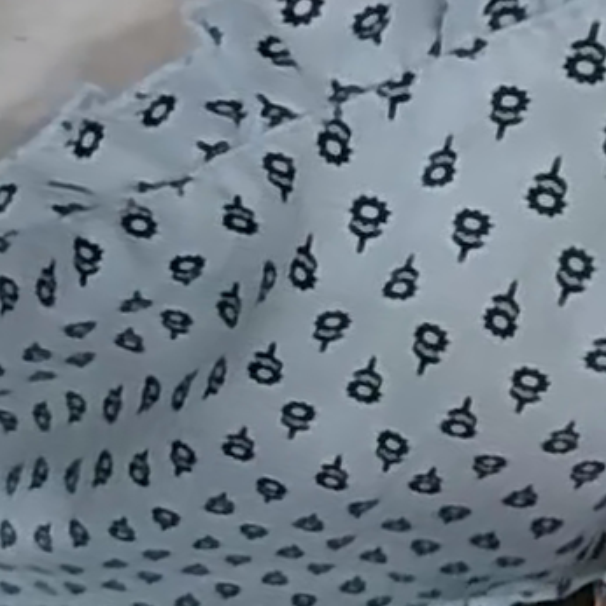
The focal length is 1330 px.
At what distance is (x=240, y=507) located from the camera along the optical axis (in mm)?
193

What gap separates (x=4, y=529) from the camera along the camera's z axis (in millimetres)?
228

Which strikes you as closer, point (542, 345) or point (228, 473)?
point (542, 345)

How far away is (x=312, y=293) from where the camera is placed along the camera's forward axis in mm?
162

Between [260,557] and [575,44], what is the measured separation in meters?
0.102

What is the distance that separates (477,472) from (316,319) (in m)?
0.033

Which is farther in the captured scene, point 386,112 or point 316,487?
point 316,487

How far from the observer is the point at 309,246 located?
6.27 inches

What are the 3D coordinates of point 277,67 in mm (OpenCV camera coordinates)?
(-3, -26, 149)

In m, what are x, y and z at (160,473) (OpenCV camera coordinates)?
(-0.021, 0.025, 0.192)

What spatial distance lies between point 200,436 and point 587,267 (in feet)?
0.194

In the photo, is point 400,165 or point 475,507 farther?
point 475,507

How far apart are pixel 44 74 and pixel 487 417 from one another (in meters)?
0.068

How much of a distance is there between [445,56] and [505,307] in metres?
0.032

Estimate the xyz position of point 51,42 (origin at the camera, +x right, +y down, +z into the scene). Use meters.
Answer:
(-0.029, -0.029, 0.152)

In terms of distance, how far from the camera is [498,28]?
14.7 centimetres

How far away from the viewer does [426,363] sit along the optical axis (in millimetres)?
169

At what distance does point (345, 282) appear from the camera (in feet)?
0.527

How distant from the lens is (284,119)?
0.156 metres

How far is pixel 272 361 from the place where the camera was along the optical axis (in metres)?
0.169
